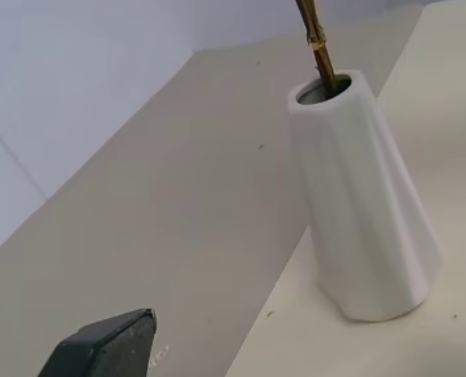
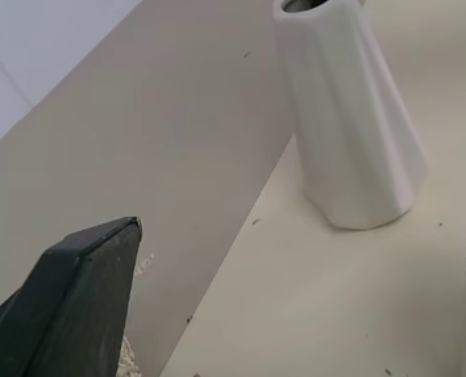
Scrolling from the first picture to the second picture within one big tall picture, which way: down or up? Down
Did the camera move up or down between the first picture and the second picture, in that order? Down
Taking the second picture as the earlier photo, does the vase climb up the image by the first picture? No
